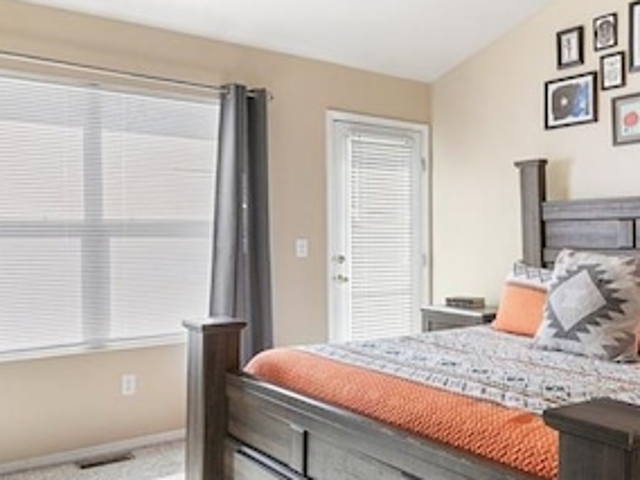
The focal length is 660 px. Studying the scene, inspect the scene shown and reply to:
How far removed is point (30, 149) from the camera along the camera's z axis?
378cm

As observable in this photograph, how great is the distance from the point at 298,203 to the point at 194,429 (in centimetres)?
197

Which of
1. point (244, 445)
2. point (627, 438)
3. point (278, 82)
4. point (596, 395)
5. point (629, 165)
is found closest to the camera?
point (627, 438)

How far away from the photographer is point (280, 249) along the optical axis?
4.51 meters

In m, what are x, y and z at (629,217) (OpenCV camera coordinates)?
(1.78, -0.13, 3.54)

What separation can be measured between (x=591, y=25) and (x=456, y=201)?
64.2 inches

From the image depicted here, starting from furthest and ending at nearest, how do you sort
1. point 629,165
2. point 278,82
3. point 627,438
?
point 278,82 > point 629,165 > point 627,438

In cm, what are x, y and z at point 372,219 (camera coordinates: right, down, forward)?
(41, -15, 489)

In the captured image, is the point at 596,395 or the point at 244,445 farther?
the point at 244,445

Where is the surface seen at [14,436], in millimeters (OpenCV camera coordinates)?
(-1564, 1022, 3762)

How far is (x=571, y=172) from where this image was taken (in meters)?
3.99

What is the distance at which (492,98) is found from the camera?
4.57m

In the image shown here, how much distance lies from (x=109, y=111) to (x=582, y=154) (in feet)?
9.33

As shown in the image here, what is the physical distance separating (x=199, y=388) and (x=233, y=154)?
5.55ft

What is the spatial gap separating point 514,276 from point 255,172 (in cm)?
177

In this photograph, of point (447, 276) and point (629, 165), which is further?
point (447, 276)

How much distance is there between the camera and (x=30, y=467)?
12.4 feet

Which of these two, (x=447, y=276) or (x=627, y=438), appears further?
(x=447, y=276)

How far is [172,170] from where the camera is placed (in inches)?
164

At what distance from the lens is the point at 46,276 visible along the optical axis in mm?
3833

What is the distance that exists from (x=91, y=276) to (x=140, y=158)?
0.73 m

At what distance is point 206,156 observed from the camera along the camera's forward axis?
168 inches

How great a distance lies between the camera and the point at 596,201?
12.2 ft
